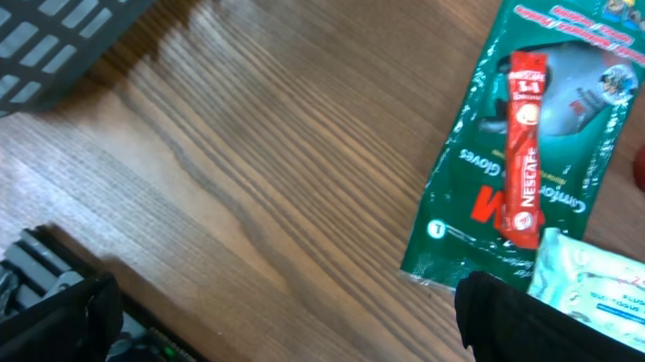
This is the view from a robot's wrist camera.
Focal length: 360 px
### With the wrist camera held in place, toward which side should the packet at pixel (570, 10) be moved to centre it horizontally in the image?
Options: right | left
left

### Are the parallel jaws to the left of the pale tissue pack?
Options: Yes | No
Yes

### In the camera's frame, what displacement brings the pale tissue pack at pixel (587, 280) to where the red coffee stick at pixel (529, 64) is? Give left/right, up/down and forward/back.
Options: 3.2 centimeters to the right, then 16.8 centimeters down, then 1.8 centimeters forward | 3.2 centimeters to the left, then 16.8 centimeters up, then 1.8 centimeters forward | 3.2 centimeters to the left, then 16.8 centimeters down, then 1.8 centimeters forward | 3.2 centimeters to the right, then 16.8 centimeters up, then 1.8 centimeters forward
3.2 centimeters to the left, then 16.8 centimeters up, then 1.8 centimeters forward

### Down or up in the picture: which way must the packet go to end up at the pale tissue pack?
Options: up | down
down

